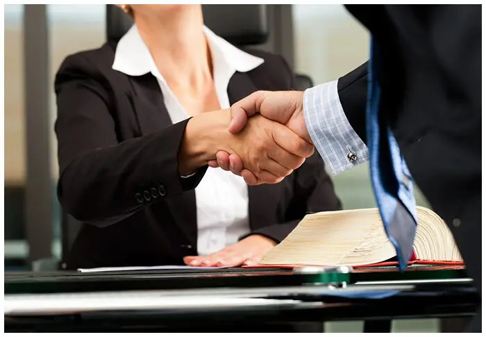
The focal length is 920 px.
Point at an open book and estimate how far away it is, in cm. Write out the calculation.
Position in the image: (359, 241)
Edge pixels: (261, 259), (453, 238)
Size in pixels = √((453 − 261)² + (259 − 238)²) = 193 px
Physical size ≈ 29.1 cm
Distance from the camera = focal length × physical size ÷ size in pixels = 920 × 29.1 ÷ 193 = 138.7 cm
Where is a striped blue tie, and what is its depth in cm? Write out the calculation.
Position in the image: (389, 172)
Edge pixels: (371, 41), (404, 268)
Size in pixels = √((404 − 371)² + (268 − 41)²) = 229 px
Physical size ≈ 29.1 cm
Distance from the camera = focal length × physical size ÷ size in pixels = 920 × 29.1 ÷ 229 = 116.9 cm
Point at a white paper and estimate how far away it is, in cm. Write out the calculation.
Position in the image: (146, 268)
Edge pixels: (78, 269), (225, 267)
Size in pixels = √((225 − 78)² + (269 − 267)²) = 147 px
Physical size ≈ 23.5 cm
Distance from the camera = focal length × physical size ÷ size in pixels = 920 × 23.5 ÷ 147 = 147.1 cm
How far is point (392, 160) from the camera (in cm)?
116.1
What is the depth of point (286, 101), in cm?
166.1
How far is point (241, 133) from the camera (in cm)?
171.0
